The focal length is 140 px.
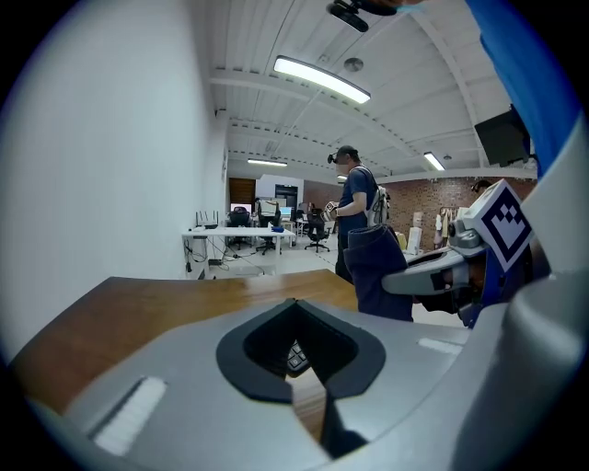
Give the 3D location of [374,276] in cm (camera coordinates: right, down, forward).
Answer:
(10.3, 5.5, 16.1)

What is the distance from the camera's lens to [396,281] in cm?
13.9

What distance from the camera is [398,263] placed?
146mm

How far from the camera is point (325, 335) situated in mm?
74

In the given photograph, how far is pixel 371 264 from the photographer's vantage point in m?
0.16

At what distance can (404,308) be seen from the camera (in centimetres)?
13.7

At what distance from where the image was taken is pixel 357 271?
180 mm

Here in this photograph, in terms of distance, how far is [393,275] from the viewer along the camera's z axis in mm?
143

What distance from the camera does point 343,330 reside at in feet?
0.21

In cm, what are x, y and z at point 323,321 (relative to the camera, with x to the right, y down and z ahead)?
(1.8, 5.5, 7.7)

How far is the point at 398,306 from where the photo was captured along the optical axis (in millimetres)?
140
